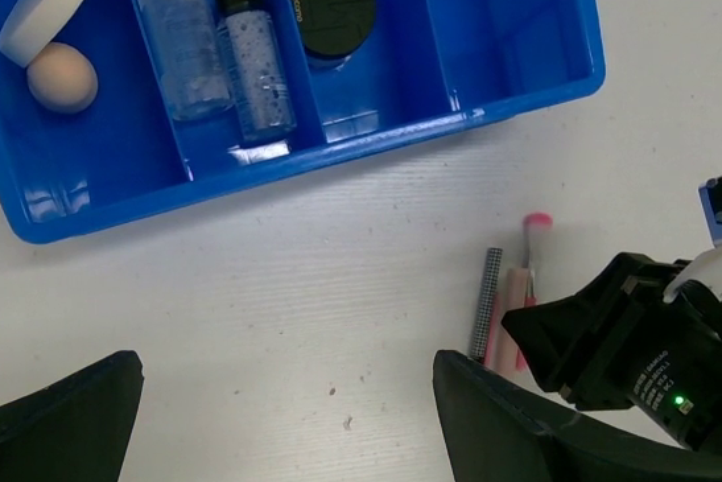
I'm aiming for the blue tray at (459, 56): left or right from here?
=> right
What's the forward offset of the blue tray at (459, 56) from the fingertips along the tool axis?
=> around 28.9 cm
